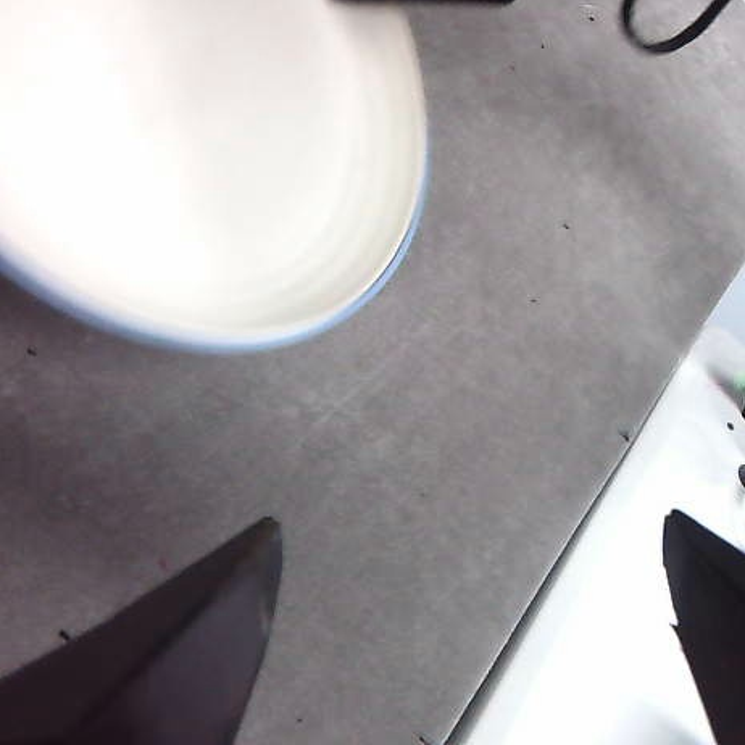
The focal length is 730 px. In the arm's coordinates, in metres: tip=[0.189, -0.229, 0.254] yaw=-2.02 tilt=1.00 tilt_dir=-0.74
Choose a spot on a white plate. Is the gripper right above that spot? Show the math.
White plate: at (189, 149)
Where the gripper would land: (245, 716)
Gap right in the picture ≈ -0.070 m
Gap up in the picture ≈ 0.167 m
Picture right, in the arm's axes = (cos(yaw), sin(yaw)) = (cos(-2.02), sin(-2.02)) = (-0.434, -0.901)
Picture up, in the arm's axes = (-sin(yaw), cos(yaw)) = (0.901, -0.434)
Move = gap right × picture right + gap up × picture up = -0.070 × (-0.434, -0.901) + 0.167 × (0.901, -0.434) = (0.181, -0.009) m
New position = tip + move = (0.189, -0.229) + (0.181, -0.009) = (0.370, -0.238) m
Length of the move = √(0.181² + (-0.009)²) = 0.181 m
Lined up (within 0.02 m)? 0.181 ≥ 0.02, so no
